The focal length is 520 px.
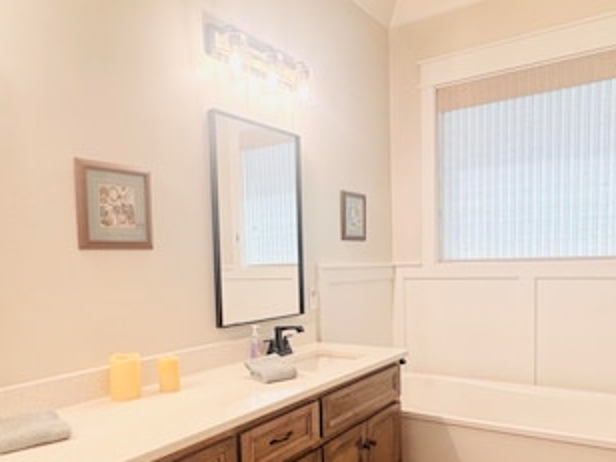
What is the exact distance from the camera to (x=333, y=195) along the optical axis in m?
2.96

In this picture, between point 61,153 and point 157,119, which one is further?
point 157,119

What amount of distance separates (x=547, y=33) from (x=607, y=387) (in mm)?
1988

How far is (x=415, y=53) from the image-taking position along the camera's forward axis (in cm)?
353

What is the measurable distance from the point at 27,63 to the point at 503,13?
2648 mm

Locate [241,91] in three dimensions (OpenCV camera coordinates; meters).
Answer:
(-0.29, -0.58, 2.38)

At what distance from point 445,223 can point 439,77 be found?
90 centimetres

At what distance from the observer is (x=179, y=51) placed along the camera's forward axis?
2090 mm

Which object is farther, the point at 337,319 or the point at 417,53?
the point at 417,53

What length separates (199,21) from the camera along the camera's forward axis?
219cm

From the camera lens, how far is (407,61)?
3553mm

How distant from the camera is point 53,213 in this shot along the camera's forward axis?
160 centimetres

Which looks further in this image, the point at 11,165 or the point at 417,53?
the point at 417,53

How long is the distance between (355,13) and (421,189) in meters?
1.11

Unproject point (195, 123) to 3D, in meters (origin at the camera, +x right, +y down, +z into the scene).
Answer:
(-0.44, -0.40, 2.13)

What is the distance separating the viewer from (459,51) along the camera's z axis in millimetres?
3368

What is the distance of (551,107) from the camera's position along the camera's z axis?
311 centimetres

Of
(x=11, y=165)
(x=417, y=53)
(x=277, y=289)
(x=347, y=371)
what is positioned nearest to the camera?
(x=11, y=165)

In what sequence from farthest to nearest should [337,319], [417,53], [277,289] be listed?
1. [417,53]
2. [337,319]
3. [277,289]

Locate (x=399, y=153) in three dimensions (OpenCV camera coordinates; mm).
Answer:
(602, -486, 3578)

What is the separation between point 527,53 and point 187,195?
219cm

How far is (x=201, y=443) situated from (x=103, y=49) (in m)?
1.31

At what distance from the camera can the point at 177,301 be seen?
6.47ft
